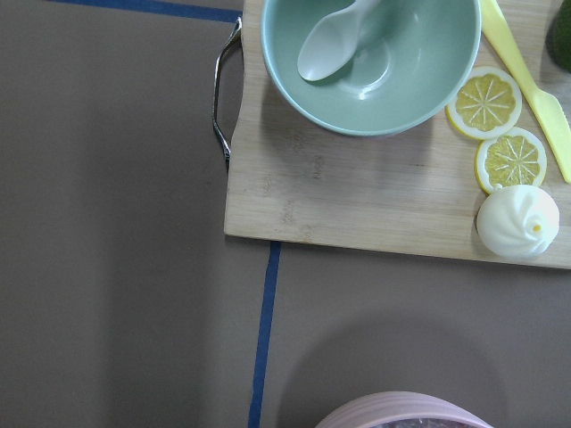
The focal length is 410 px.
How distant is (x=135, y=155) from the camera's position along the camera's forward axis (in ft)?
1.116

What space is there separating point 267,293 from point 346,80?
182mm

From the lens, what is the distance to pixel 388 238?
0.338m

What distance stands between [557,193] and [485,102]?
0.095 metres

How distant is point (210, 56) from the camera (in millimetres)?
335

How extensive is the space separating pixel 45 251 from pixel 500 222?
0.367 meters

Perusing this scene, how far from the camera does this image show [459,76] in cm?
26.1

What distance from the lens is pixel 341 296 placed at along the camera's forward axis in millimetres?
347

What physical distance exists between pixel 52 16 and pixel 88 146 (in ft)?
0.357

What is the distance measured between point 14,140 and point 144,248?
13.9cm

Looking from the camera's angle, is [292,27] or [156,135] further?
[156,135]

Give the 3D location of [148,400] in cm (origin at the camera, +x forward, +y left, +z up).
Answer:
(35.3, 11.8, -16.1)

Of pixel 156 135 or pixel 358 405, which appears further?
pixel 156 135

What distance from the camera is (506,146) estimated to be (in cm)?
33.3

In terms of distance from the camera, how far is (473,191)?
0.336 m

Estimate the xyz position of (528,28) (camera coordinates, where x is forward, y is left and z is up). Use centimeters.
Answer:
(33.0, -19.5, 14.9)

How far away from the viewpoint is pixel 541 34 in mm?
331

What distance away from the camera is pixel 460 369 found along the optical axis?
352mm

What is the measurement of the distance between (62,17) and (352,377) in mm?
384

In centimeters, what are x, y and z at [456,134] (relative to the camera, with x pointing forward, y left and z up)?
(33.4, -13.7, 6.4)

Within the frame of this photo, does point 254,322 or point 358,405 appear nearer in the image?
point 358,405
